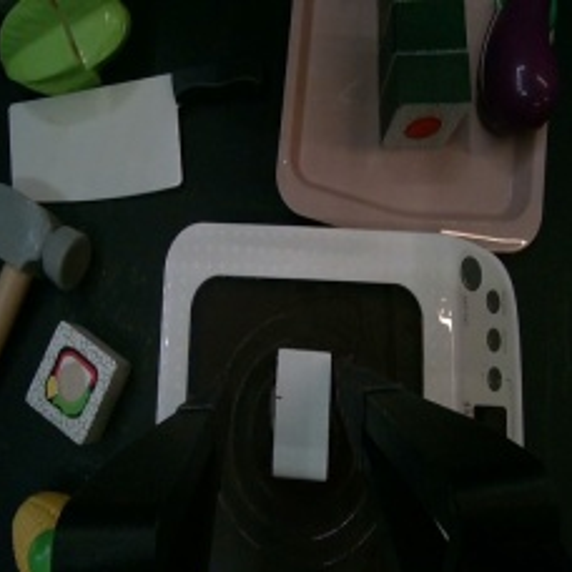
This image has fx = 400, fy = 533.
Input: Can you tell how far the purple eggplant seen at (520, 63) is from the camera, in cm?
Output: About 20.2 cm
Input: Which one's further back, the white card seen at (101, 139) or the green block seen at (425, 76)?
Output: The white card
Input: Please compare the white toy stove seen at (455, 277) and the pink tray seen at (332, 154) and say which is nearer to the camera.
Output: The white toy stove
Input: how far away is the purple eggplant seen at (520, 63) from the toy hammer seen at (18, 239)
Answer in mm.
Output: About 271 mm
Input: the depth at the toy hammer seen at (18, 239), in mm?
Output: About 205 mm
